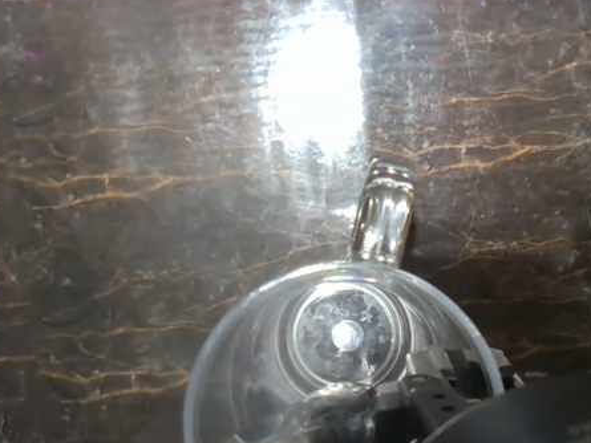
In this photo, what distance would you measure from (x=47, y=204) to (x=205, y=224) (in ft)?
0.378

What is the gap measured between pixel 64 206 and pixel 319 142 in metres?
0.191

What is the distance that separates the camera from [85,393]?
47.0 centimetres

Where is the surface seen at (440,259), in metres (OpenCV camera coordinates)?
(0.106, 0.028, 0.431)

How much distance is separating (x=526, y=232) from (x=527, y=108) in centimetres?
8.9

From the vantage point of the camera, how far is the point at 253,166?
17.33 inches

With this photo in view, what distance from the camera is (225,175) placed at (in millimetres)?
443

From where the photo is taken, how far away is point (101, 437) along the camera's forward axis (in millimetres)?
472

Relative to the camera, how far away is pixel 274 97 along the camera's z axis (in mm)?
434

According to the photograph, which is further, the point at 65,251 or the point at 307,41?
the point at 65,251

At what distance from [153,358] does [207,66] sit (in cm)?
21.8

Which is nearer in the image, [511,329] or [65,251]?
[511,329]

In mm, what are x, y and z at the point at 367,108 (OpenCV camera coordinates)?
(51, -81, 427)

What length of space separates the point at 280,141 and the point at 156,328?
0.167 meters

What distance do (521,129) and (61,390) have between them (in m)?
0.391

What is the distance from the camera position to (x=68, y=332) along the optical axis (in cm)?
46.6

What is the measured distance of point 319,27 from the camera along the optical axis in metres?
0.426

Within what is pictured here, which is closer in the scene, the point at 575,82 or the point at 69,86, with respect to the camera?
the point at 575,82

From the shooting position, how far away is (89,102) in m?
0.448

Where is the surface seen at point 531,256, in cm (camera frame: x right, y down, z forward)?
(17.2, 2.6, 42.4)

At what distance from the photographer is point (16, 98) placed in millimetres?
453
